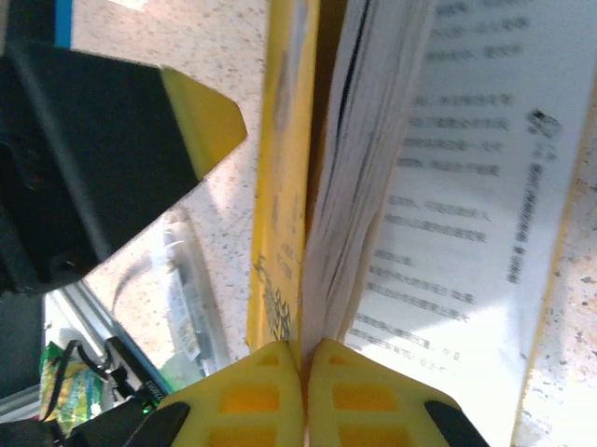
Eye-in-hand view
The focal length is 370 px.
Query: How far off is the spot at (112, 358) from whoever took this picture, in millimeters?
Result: Maybe 378 millimeters.
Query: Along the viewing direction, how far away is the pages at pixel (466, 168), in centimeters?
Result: Close to 14.7 centimeters.
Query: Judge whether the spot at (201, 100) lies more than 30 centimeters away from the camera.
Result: no
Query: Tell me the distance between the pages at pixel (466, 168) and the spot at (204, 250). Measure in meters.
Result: Just about 0.186 meters.
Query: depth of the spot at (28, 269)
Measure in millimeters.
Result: Depth: 97 millimeters.
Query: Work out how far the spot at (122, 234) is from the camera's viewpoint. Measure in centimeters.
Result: That's 10.1 centimeters.
